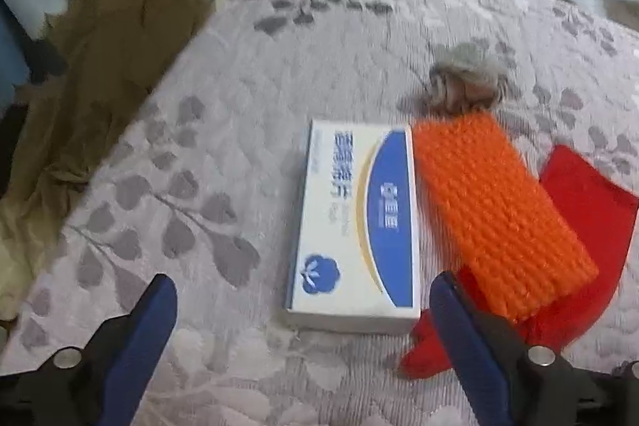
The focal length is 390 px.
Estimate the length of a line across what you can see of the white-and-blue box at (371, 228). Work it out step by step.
Physical size ≈ 5.3 cm
Endpoints: (300, 224), (417, 231)
Size in the image = √((417 - 300)² + (231 - 224)²) = 117 px
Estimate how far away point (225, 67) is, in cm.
28.3
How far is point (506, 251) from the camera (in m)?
0.17
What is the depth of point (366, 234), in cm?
17.0
